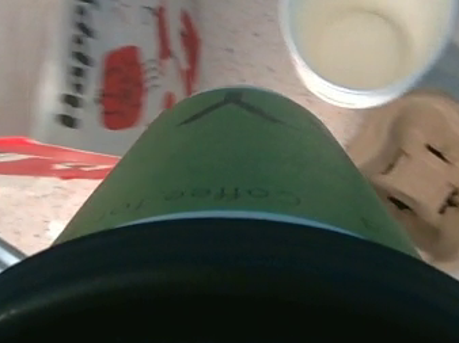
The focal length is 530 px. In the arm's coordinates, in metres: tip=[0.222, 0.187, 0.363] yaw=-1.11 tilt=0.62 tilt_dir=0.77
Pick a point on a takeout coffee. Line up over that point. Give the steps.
Takeout coffee: at (234, 175)
Going straight down, the gripper lands at: (223, 321)
Error right in the picture ≈ 0.006 m
Error up in the picture ≈ 0.025 m
Picture right, in the arm's axes = (cos(yaw), sin(yaw)) = (cos(-1.11), sin(-1.11)) = (0.445, -0.896)
Picture up, in the arm's axes = (-sin(yaw), cos(yaw)) = (0.896, 0.445)
Move = error right · picture right + error up · picture up = 0.006 · (0.445, -0.896) + 0.025 · (0.896, 0.445) = (0.025, 0.006) m
Target = tip + move = (0.222, 0.187) + (0.025, 0.006) = (0.247, 0.193) m
Distance to move = √(0.025² + 0.006²) = 0.026 m
Lined up before moving (within 0.02 m)? 0.026 ≥ 0.02, so no
